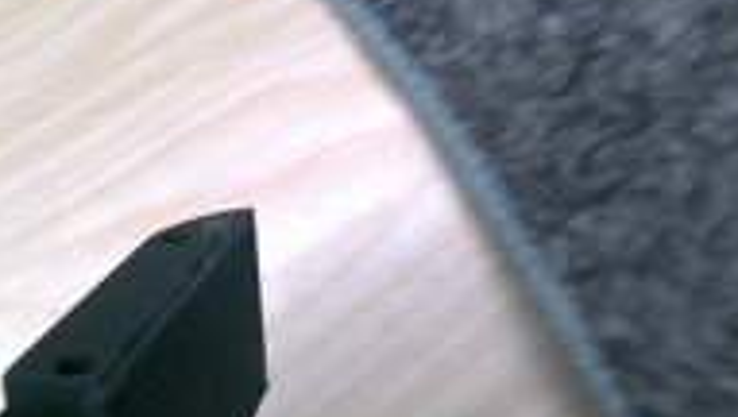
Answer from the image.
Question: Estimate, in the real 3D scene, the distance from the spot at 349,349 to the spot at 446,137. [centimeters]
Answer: 4.2

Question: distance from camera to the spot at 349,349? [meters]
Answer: 0.137

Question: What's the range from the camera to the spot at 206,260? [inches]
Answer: 3.5

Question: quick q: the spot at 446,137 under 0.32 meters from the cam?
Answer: Yes

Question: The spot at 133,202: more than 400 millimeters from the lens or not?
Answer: No

